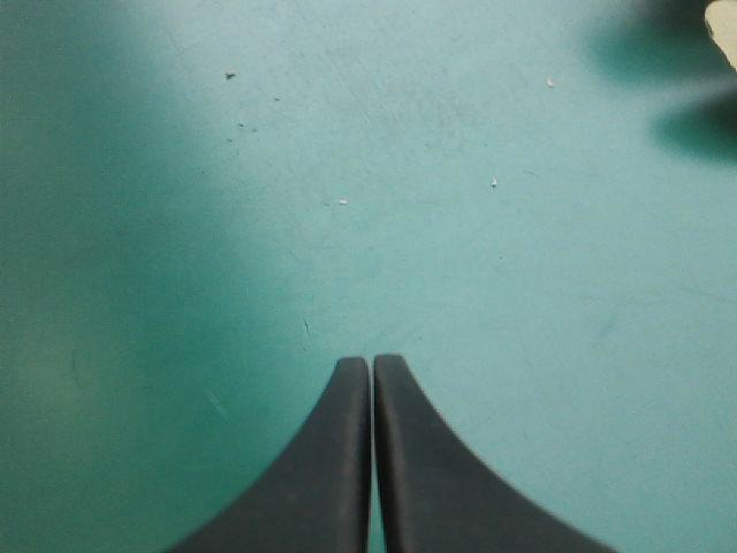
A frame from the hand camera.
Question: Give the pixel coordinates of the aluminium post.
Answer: no aluminium post visible

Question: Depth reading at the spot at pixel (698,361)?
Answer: ~25.6 centimetres

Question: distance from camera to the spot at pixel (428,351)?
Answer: ~26.7 centimetres

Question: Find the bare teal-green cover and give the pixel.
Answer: (462,254)

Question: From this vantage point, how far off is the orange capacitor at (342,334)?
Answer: orange capacitor not found

